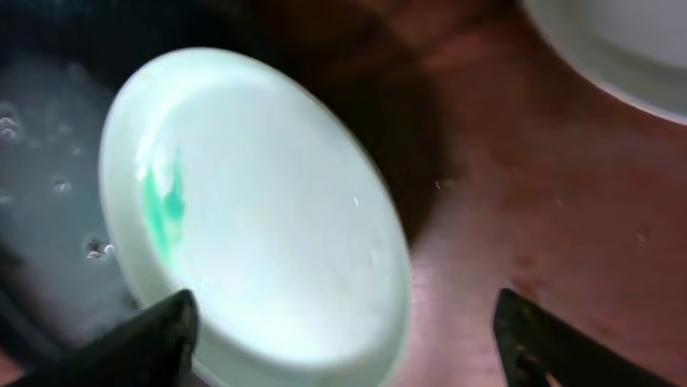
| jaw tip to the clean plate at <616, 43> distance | 0.134 m |
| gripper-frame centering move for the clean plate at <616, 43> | right by 0.097 m, up by 0.068 m |
